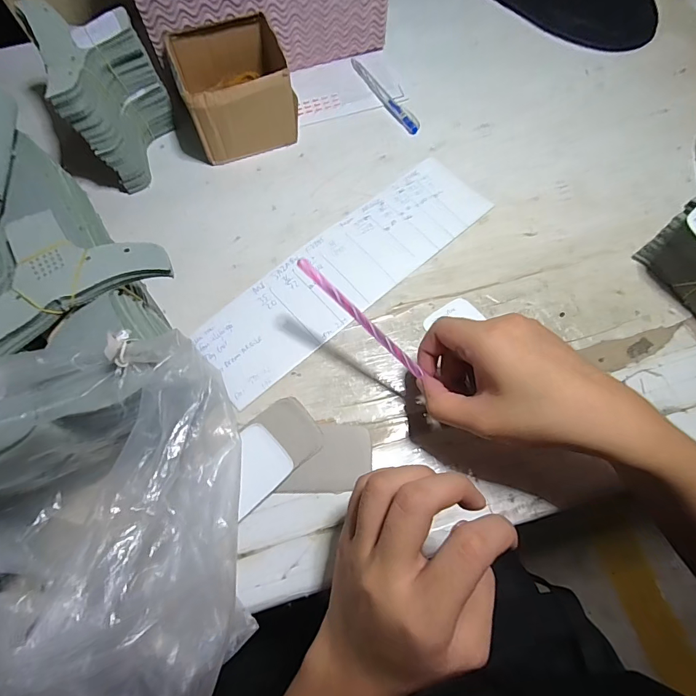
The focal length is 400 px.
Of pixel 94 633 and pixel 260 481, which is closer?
pixel 94 633

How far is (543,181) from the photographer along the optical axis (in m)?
0.438

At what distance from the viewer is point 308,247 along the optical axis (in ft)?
1.306

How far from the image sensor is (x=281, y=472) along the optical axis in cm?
31.5

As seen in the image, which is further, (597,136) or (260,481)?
(597,136)

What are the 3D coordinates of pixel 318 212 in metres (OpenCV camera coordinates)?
(-0.030, -0.139, 0.418)

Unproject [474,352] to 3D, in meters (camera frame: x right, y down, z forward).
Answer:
(0.082, 0.003, 0.262)

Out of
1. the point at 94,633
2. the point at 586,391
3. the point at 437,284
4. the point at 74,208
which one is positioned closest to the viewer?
the point at 94,633

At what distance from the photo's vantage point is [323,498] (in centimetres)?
31.4

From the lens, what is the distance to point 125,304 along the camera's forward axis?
26.3cm

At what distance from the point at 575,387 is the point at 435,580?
136 millimetres

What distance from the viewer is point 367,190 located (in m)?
0.428

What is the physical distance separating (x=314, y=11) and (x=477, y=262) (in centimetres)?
33.0

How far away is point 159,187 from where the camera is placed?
437 millimetres

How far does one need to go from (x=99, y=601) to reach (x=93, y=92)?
1.344ft

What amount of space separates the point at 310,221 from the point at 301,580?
32.7 cm

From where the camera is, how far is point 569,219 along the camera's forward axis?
42.0 cm

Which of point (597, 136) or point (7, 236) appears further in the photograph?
point (597, 136)

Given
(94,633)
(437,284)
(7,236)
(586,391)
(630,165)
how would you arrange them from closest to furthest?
(94,633) → (586,391) → (7,236) → (437,284) → (630,165)

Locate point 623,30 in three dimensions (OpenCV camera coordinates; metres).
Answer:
(0.336, -0.387, 0.517)

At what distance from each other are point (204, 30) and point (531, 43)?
0.387 m

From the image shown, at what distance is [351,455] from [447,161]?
1.072 feet

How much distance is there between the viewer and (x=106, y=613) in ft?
0.543
